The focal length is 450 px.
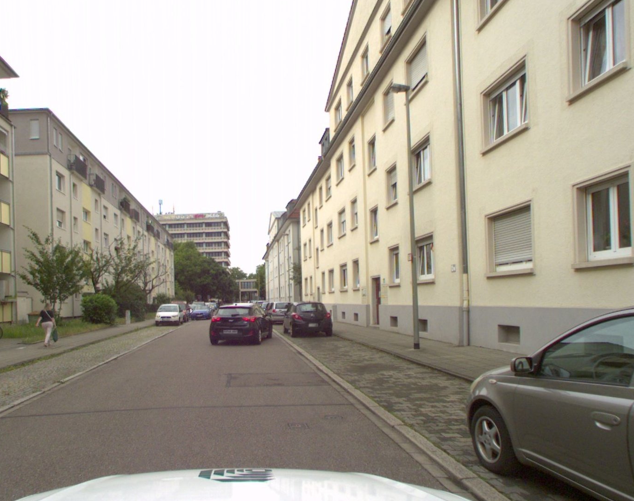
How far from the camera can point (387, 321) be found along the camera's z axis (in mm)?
18773

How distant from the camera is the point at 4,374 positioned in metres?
9.25

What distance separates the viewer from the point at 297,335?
63.4 ft

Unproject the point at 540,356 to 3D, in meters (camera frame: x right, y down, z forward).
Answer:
(1.71, 0.85, 3.91)

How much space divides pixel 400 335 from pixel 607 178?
345 inches

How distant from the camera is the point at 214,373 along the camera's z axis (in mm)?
8990

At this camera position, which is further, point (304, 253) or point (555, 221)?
point (304, 253)

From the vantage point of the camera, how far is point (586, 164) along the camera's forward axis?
9324 millimetres

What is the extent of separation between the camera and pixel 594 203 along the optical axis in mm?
9560

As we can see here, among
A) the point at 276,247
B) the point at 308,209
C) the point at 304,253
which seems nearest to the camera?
the point at 308,209

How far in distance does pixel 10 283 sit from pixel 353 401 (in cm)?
2445

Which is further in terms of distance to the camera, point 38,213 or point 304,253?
point 304,253

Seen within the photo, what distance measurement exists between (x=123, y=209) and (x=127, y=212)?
3.93 feet

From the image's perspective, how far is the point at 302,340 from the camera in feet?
54.6

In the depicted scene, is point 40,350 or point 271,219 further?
point 271,219

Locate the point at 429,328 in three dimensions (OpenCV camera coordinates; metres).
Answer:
(3.35, 2.47, 14.85)

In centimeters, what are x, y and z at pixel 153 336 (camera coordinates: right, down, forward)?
(-776, 397, 1979)

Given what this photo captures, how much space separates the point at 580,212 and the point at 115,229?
4545cm

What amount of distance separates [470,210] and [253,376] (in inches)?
305

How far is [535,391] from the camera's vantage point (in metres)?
3.61

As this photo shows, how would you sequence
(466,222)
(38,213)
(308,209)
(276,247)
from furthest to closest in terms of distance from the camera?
(276,247) → (308,209) → (38,213) → (466,222)

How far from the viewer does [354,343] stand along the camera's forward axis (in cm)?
1521

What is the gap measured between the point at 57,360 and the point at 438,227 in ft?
39.4
